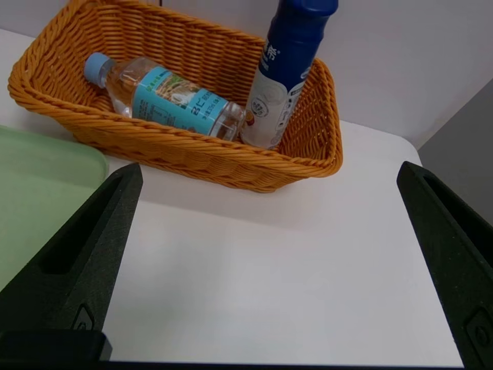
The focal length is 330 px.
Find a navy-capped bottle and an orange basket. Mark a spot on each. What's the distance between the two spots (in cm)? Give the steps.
Navy-capped bottle: pixel (295, 35), depth ~ 26.9 cm
Orange basket: pixel (124, 29), depth ~ 38.7 cm
Gap across the image ~ 19.0 cm
Depth gap = 38.7 - 26.9 = 11.8 cm
Total distance = sqrt(gap across the image**2 + depth gap**2) = sqrt(19.0**2 + 11.8**2) = 22.4 cm
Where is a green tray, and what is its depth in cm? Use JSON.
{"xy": [3, 180], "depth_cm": 29.8}
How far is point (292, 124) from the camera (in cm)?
41.4
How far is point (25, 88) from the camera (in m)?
0.257
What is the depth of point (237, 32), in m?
0.391
